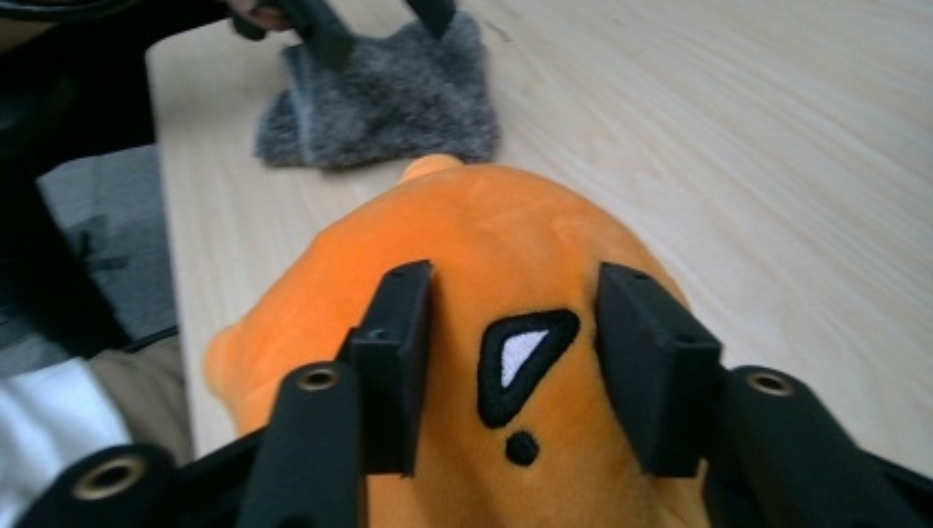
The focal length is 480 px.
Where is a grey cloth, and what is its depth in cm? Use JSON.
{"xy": [399, 106], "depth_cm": 28.0}
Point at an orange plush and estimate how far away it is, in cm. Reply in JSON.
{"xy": [527, 463], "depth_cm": 8.3}
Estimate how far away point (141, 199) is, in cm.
134.7
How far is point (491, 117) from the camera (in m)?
0.279
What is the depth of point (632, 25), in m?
0.361
